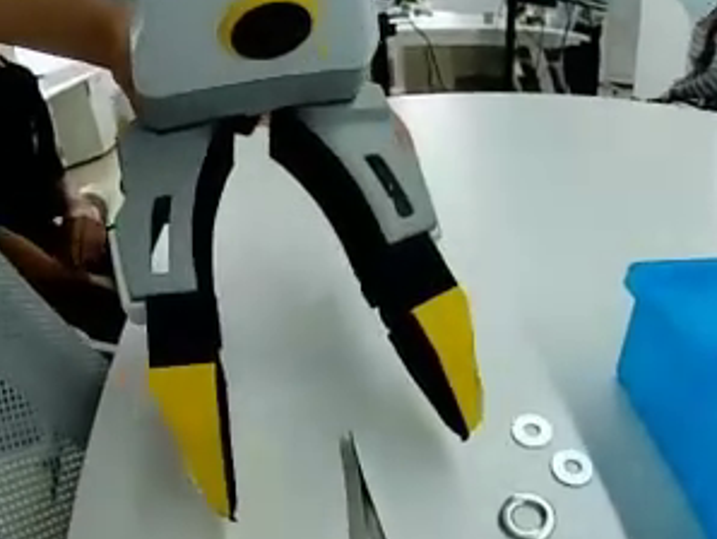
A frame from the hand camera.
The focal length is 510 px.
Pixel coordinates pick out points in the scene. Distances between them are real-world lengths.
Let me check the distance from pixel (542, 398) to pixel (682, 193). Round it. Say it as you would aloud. thirty centimetres
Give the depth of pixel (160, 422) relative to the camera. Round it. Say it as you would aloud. twenty centimetres
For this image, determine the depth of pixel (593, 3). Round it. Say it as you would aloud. one hundred sixty-six centimetres
